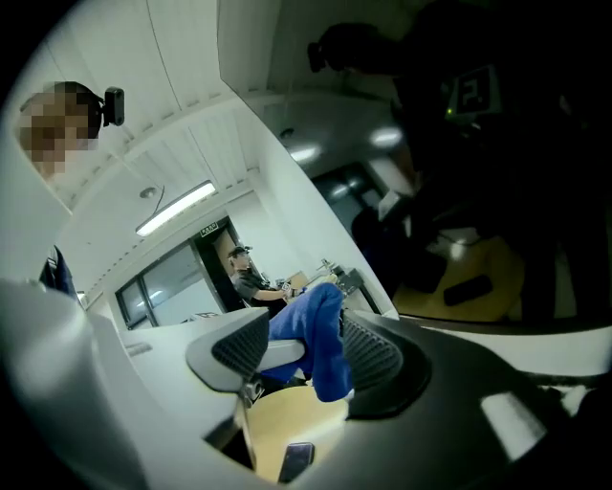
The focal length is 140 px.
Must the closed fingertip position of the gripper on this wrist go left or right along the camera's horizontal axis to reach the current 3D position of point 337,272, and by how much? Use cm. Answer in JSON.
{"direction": "right", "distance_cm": 26.8}

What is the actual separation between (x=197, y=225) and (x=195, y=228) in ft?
0.264

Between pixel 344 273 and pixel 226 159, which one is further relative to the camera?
pixel 226 159

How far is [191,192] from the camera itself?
1.404 meters

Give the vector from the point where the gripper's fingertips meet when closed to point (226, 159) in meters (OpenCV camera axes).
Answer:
(-1.183, -1.254, 1.680)

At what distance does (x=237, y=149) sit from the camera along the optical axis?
175.3cm

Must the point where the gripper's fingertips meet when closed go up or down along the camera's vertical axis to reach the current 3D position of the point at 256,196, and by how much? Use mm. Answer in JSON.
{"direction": "up", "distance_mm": 887}

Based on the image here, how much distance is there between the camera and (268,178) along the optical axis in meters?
2.229

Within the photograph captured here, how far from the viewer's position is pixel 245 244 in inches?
93.59

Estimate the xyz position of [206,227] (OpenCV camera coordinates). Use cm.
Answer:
(-182.2, -25.5, 228.3)

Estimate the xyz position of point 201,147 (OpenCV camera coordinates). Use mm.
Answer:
(-1318, -1162, 1369)

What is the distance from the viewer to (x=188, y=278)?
7.552 ft

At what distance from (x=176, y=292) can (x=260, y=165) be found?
291.9cm

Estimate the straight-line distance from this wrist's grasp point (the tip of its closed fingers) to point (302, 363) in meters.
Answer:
0.097

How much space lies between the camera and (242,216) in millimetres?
2445

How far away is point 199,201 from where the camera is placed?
7.116ft

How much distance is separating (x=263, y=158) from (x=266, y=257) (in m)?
1.585

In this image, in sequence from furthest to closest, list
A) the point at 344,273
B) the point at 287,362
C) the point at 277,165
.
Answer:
1. the point at 277,165
2. the point at 344,273
3. the point at 287,362

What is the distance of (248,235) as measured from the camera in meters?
2.411

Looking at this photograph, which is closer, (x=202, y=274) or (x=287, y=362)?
(x=287, y=362)

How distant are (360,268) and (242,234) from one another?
2043mm

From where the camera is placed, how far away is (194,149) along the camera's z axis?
133.2 cm

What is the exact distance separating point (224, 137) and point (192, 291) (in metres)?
2.668

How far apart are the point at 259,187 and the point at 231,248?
1346 millimetres

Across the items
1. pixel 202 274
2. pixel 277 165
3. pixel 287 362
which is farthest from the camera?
pixel 202 274

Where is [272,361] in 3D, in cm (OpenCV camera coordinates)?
(-4.1, 13.8, 13.6)
